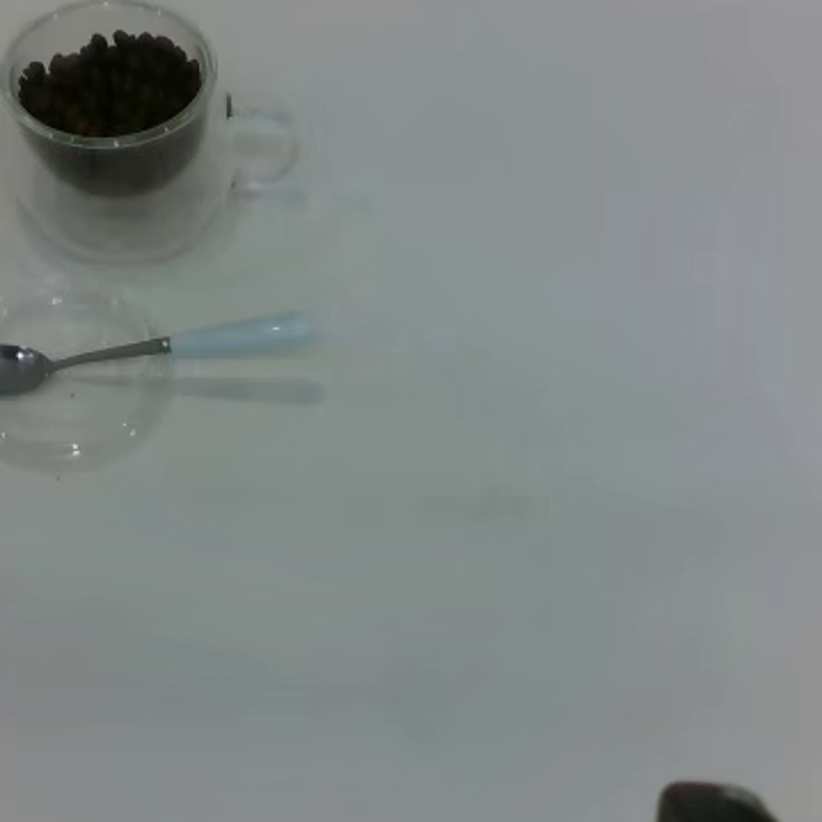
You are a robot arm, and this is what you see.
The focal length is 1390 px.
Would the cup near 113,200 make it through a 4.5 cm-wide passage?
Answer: no
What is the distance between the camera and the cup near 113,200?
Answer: 60.2 cm
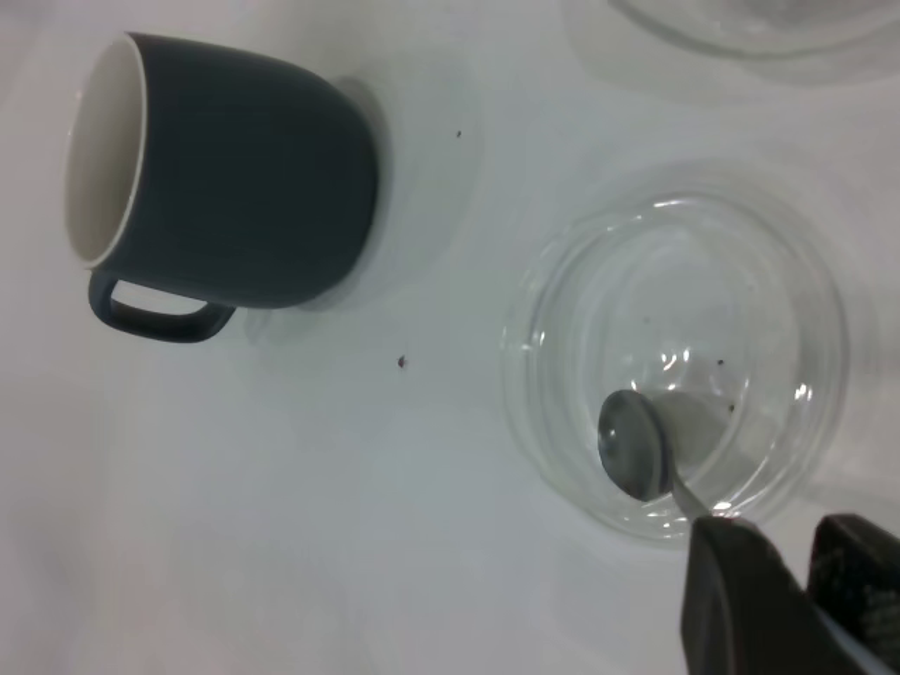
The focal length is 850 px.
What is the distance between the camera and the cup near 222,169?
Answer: 27.8 cm
